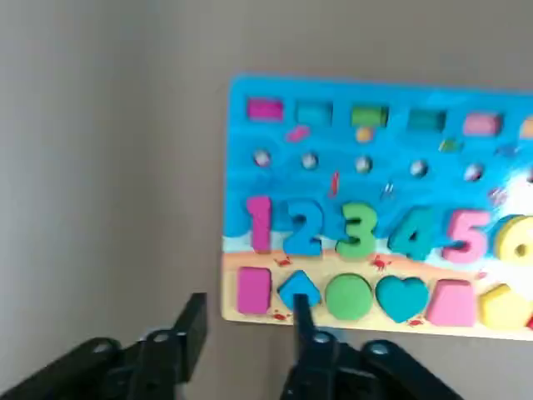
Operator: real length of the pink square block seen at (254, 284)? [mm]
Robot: 36 millimeters.
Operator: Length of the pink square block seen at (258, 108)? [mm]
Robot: 24 millimeters.
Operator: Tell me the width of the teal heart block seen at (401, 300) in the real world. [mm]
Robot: 35 millimeters.
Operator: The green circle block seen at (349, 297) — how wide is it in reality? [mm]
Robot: 35 millimeters.
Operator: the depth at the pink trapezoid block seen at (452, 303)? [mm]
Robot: 238 millimeters.
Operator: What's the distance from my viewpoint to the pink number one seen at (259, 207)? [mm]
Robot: 226 millimeters.
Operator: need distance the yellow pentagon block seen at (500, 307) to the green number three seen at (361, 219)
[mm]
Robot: 125 millimeters.
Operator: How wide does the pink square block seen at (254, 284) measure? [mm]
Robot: 25 millimeters.
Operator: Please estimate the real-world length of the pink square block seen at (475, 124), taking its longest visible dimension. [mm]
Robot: 24 millimeters.
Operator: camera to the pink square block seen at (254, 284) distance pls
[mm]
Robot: 236 millimeters.
